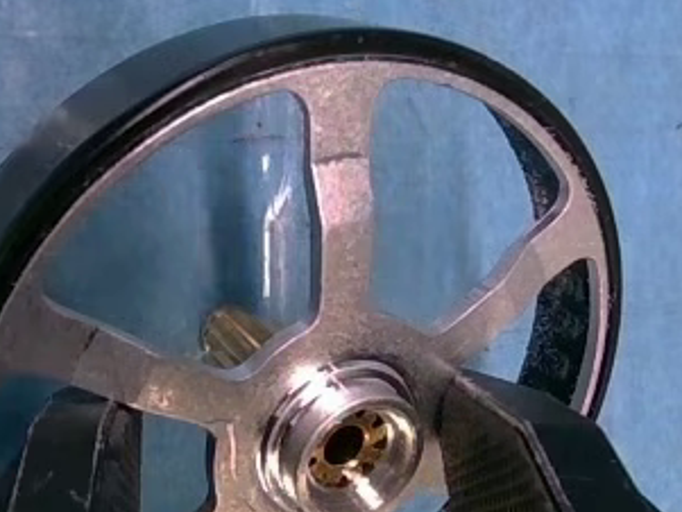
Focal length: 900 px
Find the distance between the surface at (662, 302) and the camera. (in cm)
18.7 centimetres or so.

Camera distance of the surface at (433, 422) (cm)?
It's about 10.3 centimetres away.

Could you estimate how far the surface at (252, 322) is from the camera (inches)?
That's 4.7 inches.

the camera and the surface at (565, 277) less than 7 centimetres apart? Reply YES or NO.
NO.

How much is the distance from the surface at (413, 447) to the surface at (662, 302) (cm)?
Just about 10.3 centimetres.

